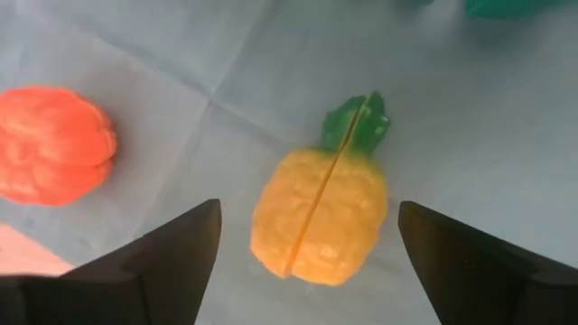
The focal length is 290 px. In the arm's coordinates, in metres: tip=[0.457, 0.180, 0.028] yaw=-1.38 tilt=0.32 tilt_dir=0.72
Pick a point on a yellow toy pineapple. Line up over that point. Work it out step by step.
Yellow toy pineapple: at (321, 217)
Where the gripper would land: (317, 210)
Offset right in the image ≈ 0.002 m
Offset up in the image ≈ 0.000 m
Image right, in the arm's axes = (cos(yaw), sin(yaw)) = (cos(-1.38), sin(-1.38)) = (0.190, -0.982)
Image up, in the arm's axes = (-sin(yaw), cos(yaw)) = (0.982, 0.190)
Move = offset right · image right + offset up · image up = 0.002 · (0.190, -0.982) + 0.000 · (0.982, 0.190) = (0.000, -0.002) m
Target = tip + move = (0.457, 0.180) + (0.000, -0.002) = (0.457, 0.178) m
Length of the move = √(0.000² + (-0.002)²) = 0.002 m
Lined up before the move (within 0.02 m)? 0.002 < 0.02, so yes
